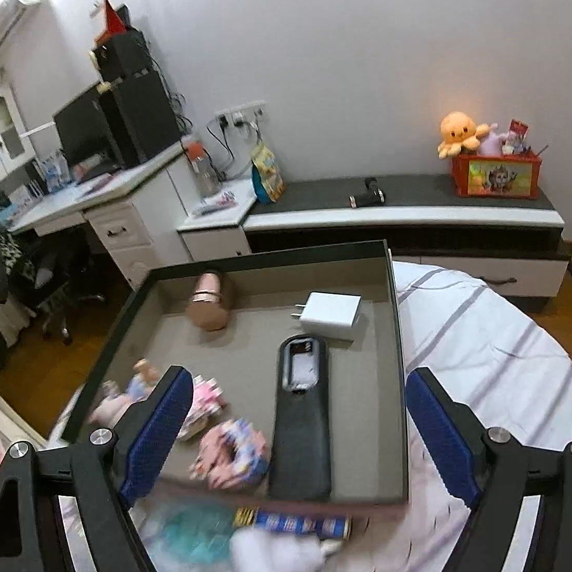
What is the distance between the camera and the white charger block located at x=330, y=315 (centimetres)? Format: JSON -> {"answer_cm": 28.6}
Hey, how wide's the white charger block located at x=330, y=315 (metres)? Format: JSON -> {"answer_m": 0.053}
